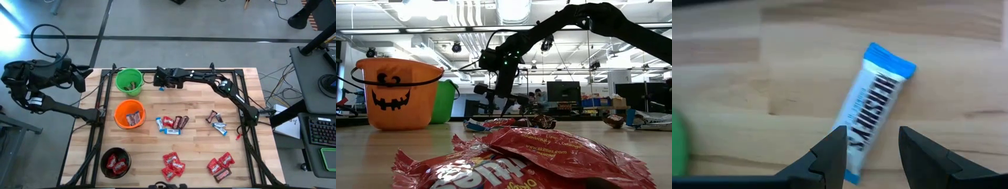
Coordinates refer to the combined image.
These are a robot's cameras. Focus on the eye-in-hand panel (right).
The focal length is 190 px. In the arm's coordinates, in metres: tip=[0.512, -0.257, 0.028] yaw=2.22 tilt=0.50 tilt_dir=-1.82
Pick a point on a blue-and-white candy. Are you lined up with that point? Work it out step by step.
Blue-and-white candy: pixel (873, 105)
Where the gripper would land: (886, 132)
Offset right in the image: about -0.006 m
Offset up in the image: about 0.018 m
Image right, in the arm's axes = (cos(yaw), sin(yaw)) = (cos(2.22), sin(2.22)) = (-0.605, 0.797)
Image up, in the arm's axes = (-sin(yaw), cos(yaw)) = (-0.797, -0.605)
Move = offset right * image right + offset up * image up = -0.006 * (-0.605, 0.797) + 0.018 * (-0.797, -0.605) = (-0.011, -0.016) m
Target = tip + move = (0.512, -0.257) + (-0.011, -0.016) = (0.501, -0.273) m
Length of the move = sqrt((-0.011)^2 + (-0.016)^2) = 0.019 m
Lined up (within 0.02 m)? 0.019 < 0.02, so yes
